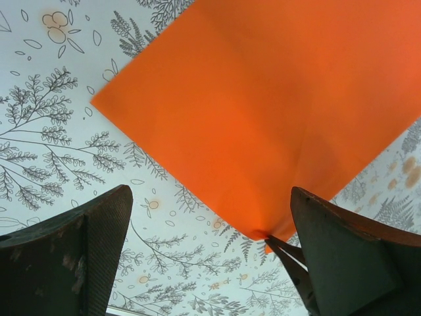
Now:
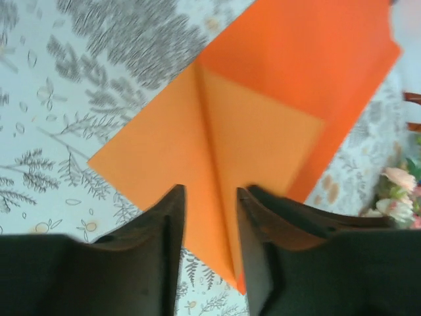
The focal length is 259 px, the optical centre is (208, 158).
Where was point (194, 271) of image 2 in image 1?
[248, 248]
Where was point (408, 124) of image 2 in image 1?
out of view
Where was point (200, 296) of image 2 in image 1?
[252, 270]
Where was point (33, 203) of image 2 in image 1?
[103, 182]
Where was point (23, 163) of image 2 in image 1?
[92, 146]
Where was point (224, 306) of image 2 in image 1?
[274, 280]
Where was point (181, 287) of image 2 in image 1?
[235, 261]
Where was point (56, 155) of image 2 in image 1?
[122, 137]
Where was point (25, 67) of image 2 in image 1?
[91, 48]
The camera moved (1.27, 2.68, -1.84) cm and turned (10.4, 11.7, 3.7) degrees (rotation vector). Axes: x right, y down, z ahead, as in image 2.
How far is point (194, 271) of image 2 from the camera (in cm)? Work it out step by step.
Same point in image 1: (248, 248)
Lens distortion: small
Without the rotation = (248, 248) rotated by (-10.4, -11.7, -3.7) degrees = (204, 302)
Parallax in y = 302 - 271 = 31 px
Pixels from centre = 302 - 158 = 144 px
Depth = (focal length · move down - pixels from centre · move ahead) / parallax = (259 · 2.68 - 144 · (-1.84)) / 31 = (694.12 - (-264.96)) / 31 = 959.08 / 31 = 30.9 cm
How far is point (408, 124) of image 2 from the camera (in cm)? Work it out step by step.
Same point in image 1: out of view, so can't triangulate
Depth ≈ 67.6 cm
